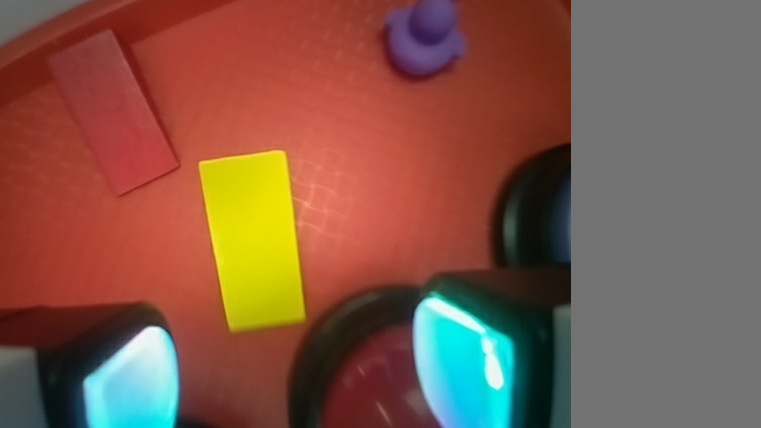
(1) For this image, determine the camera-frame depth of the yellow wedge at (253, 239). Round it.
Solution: Roughly 12 cm.
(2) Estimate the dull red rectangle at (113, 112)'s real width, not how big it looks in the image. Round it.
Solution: Roughly 3 cm.
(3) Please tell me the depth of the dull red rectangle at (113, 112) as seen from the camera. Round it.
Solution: Roughly 13 cm.
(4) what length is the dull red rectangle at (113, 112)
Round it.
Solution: Roughly 7 cm.
